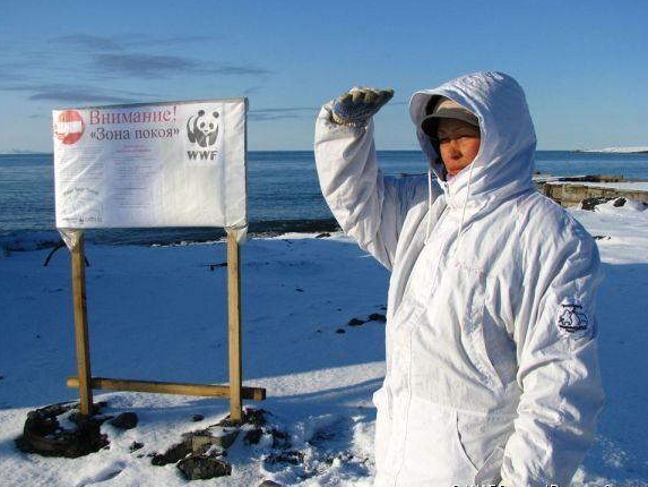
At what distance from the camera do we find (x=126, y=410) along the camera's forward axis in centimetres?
468

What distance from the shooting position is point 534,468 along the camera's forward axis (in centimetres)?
173

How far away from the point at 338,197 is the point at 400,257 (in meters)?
0.39

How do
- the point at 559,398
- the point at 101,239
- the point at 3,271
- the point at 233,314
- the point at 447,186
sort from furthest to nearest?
the point at 101,239 > the point at 3,271 > the point at 233,314 > the point at 447,186 > the point at 559,398

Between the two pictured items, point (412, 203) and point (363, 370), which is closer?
point (412, 203)

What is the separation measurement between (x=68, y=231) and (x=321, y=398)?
2.46 m

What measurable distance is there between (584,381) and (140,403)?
391cm

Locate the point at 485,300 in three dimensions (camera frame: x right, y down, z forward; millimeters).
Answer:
(515, 182, 1883)

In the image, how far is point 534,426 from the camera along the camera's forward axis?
1.73 m

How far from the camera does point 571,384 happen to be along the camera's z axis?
1.73 metres

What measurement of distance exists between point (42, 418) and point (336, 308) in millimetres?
4255

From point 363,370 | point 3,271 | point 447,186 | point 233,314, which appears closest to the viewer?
point 447,186

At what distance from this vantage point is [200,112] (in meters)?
4.08

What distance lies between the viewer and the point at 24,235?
15507 millimetres

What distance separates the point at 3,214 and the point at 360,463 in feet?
114

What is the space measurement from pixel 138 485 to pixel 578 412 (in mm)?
2943

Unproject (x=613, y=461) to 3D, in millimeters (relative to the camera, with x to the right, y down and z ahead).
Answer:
(1854, 1394, 3786)

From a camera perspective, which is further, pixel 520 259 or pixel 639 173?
pixel 639 173

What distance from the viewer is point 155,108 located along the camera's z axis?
4189 mm

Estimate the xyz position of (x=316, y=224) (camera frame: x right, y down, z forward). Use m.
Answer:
(-0.38, -0.90, 28.59)

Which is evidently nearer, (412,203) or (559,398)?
(559,398)

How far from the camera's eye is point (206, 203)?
4185mm

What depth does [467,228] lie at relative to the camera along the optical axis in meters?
2.01
